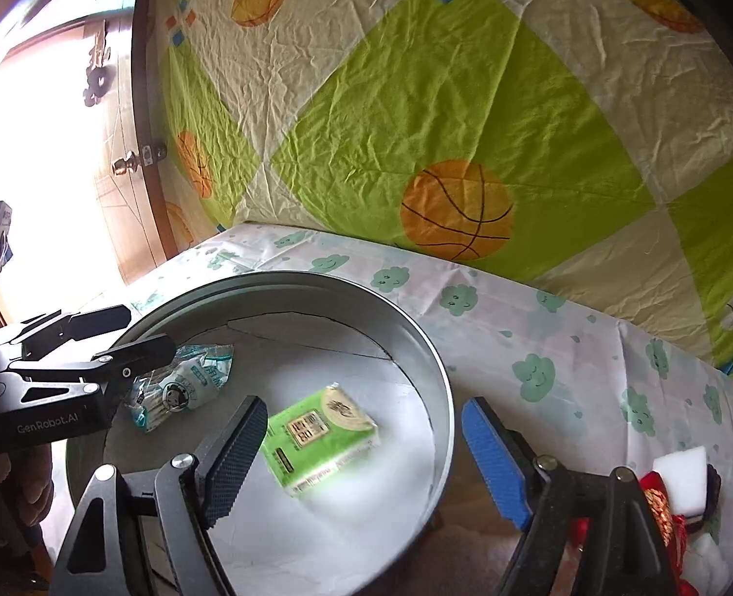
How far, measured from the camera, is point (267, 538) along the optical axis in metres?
0.128

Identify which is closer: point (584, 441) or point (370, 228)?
point (584, 441)

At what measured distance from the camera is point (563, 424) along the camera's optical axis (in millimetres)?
191

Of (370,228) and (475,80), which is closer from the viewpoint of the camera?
(475,80)

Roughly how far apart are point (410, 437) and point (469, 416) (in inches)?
3.93

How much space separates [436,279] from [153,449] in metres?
0.362

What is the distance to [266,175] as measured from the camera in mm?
465

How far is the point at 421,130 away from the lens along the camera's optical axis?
12.04 inches

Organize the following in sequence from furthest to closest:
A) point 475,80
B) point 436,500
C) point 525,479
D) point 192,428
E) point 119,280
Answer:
point 119,280, point 475,80, point 192,428, point 436,500, point 525,479

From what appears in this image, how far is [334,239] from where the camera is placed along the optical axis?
1.580 feet

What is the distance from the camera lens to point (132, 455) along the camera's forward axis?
6.29 inches

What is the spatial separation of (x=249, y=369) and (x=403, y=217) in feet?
0.897

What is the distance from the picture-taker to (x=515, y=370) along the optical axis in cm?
24.6

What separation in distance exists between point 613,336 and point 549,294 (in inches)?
4.14

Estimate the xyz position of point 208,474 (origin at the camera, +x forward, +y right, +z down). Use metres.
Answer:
(0.063, -0.044, 0.048)

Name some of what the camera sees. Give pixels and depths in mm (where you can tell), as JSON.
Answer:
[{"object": "white foam block", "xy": [682, 481]}, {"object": "tin", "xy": [409, 325], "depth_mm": 201}, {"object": "tissue pack", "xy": [319, 437], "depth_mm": 162}, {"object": "swab bag", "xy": [185, 379], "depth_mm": 202}]

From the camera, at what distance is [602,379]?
22.4 centimetres

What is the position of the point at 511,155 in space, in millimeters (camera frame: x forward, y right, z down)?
(271, 156, -157)
